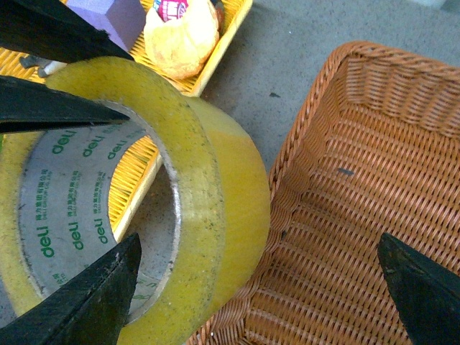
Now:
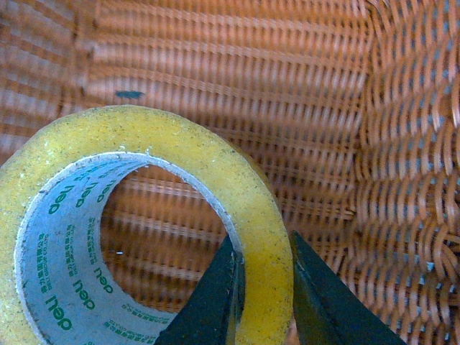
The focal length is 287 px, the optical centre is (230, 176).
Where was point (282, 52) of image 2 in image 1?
[442, 175]
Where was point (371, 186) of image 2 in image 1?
out of view
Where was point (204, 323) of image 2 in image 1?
on the gripper
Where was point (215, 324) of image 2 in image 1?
on the gripper
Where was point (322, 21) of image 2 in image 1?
out of view
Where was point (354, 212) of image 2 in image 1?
out of view
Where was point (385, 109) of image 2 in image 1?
out of view
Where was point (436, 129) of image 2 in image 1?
out of view
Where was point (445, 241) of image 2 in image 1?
out of view
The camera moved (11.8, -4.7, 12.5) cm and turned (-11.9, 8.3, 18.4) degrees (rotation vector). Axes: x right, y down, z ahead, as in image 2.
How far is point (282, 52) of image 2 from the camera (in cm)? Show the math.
In image 1: (442, 175)
Lens distortion: small
With the camera's turn undone = (442, 175) rotated by (11.9, -8.3, -18.4) degrees = (372, 60)
Shift in x = 372 - 282 = 90 px
Pixels from centre = 372 - 230 = 142 px
Depth = (focal length × move right - pixels from centre × move ahead) / shift = (287 × 11.8 - 142 × 12.5) / 90 = (3386.6 - 1775) / 90 = 1611.6 / 90 = 17.9 cm
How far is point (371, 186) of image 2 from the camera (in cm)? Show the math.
In image 1: out of view, so can't triangulate
Estimated depth ≈ 15.4 cm
